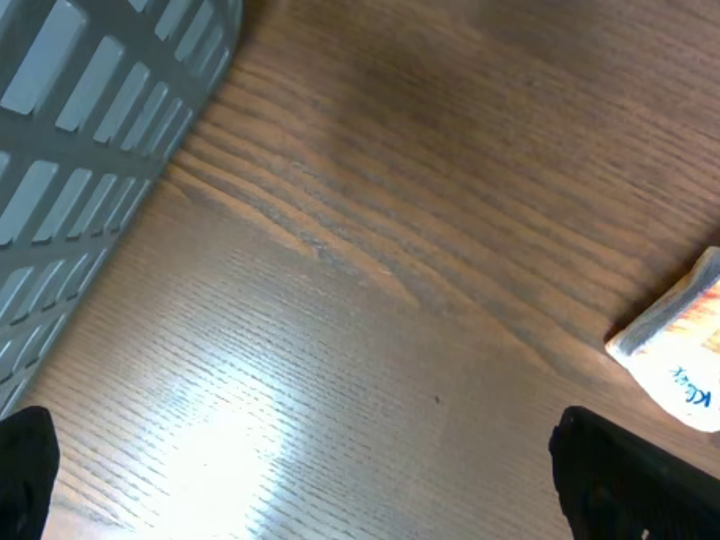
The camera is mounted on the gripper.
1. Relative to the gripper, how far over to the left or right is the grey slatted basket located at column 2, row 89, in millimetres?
left 67
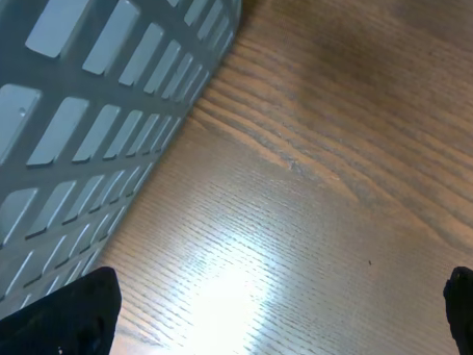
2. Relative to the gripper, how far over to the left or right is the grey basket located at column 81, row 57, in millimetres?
left 60
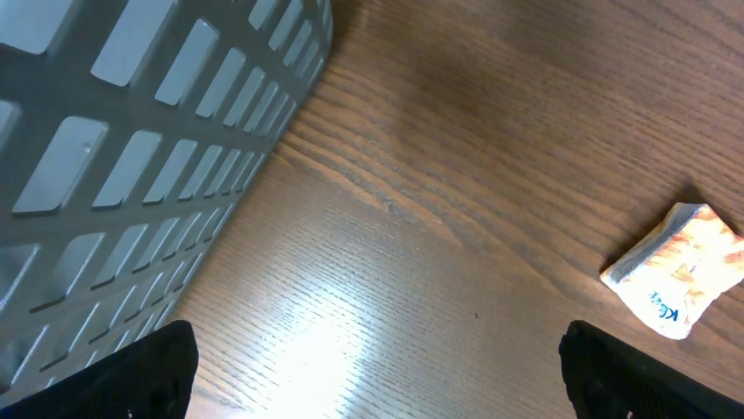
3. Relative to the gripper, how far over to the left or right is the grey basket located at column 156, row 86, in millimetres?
left 59
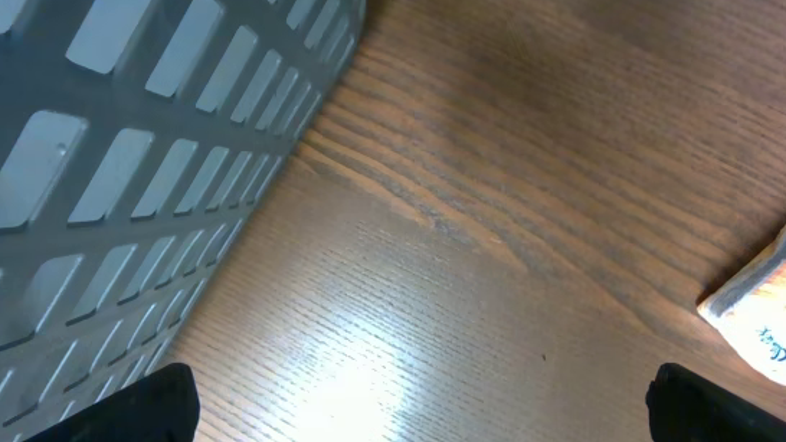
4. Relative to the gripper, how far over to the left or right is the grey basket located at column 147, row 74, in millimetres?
left 60
